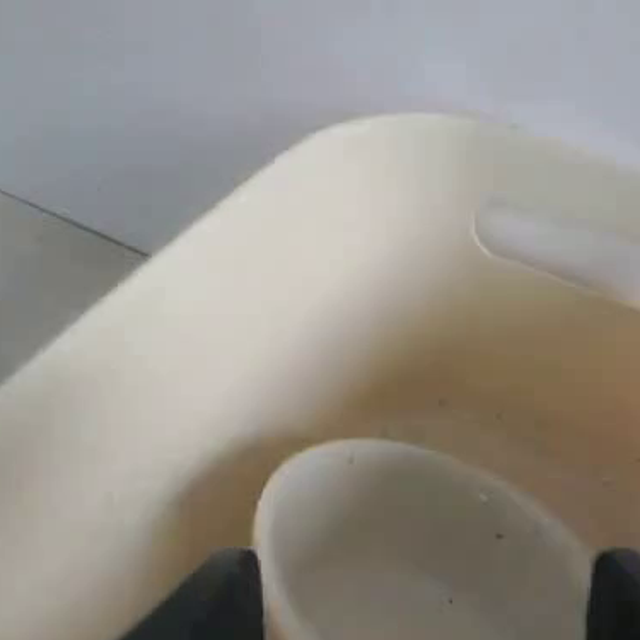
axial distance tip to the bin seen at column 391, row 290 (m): 0.226
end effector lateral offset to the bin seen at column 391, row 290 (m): left 0.011
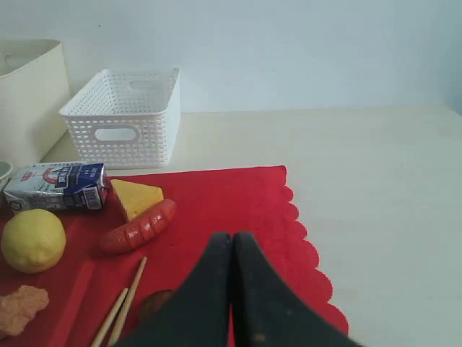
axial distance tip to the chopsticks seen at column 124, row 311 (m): 0.145
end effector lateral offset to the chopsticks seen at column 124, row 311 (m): left 0.091
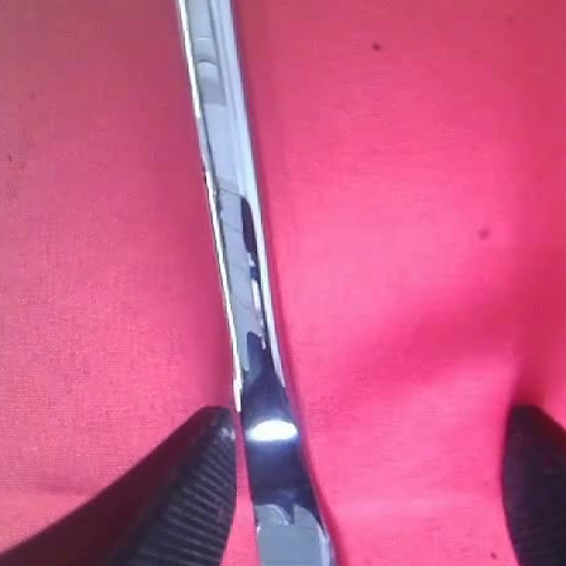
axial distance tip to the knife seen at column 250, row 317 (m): 0.009
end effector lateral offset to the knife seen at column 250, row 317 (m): left 0.024
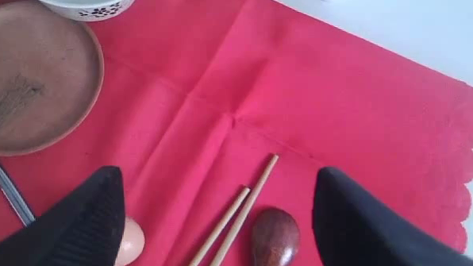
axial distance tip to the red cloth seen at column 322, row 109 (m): 0.240
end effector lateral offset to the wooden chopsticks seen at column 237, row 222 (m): right 0.018
